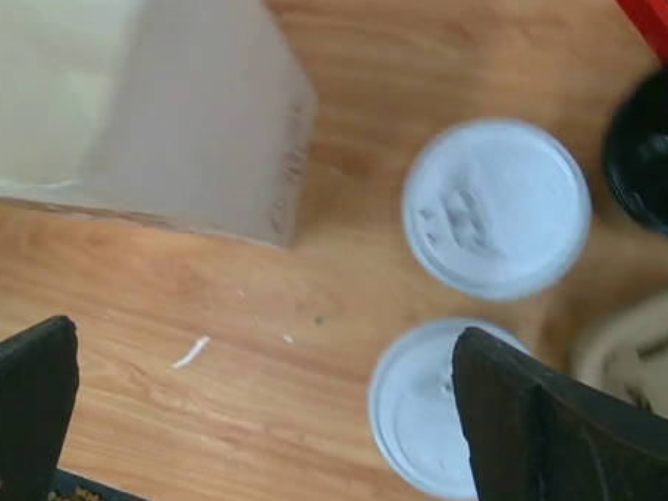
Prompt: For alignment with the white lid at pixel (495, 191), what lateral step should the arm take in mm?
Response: 107 to the right

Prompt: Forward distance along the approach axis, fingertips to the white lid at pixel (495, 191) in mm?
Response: 140

